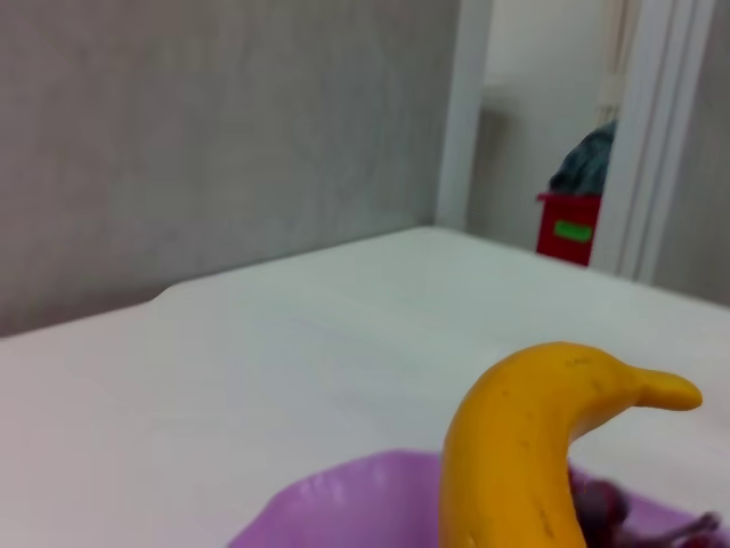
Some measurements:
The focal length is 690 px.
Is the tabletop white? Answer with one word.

Yes

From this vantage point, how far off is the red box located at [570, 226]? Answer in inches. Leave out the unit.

64.2

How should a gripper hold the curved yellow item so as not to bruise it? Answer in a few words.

Gently, around its thick middle

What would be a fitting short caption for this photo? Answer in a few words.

Fruit in a purple dish

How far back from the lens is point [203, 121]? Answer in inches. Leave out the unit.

27.7

